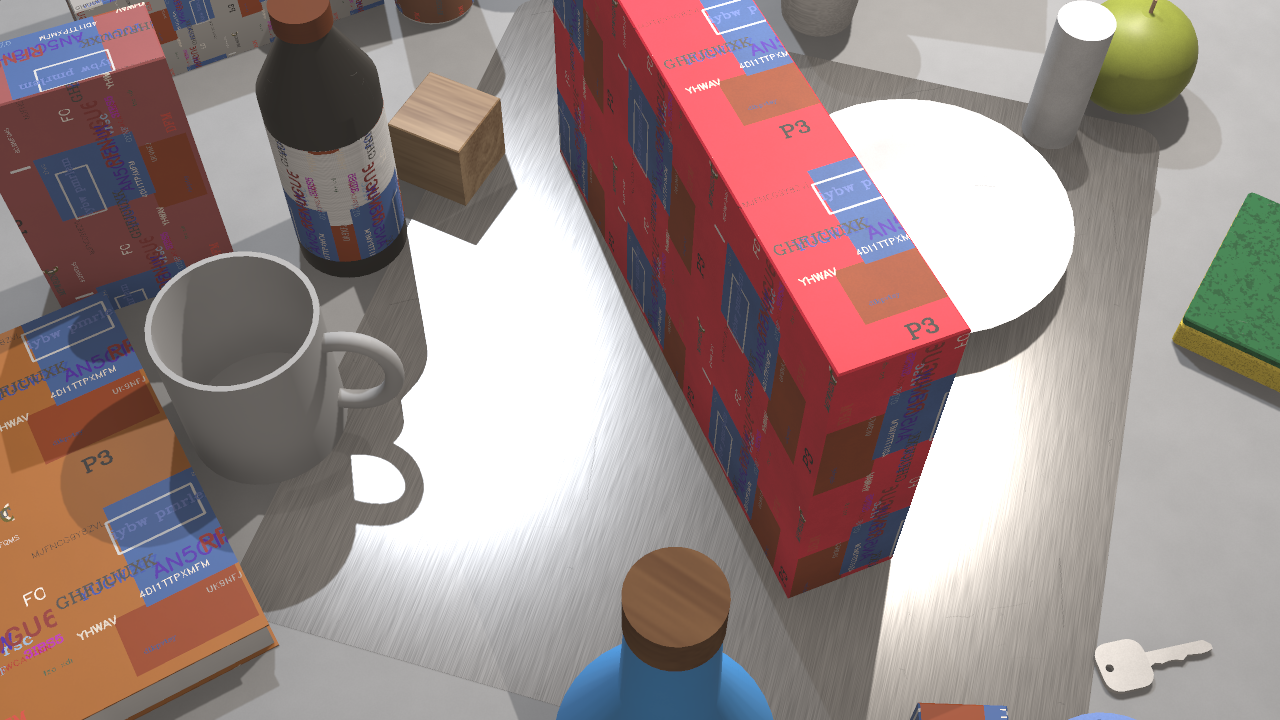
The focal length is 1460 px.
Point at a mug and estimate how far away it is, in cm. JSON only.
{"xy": [245, 342], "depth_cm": 78.8}
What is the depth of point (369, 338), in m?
0.720
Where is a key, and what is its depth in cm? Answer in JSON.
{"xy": [1138, 662], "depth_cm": 70.6}
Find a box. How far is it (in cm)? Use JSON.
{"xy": [103, 160], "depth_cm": 73.3}
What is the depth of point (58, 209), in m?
0.745
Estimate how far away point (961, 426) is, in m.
0.784
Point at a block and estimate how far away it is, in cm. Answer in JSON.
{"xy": [447, 138], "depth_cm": 83.2}
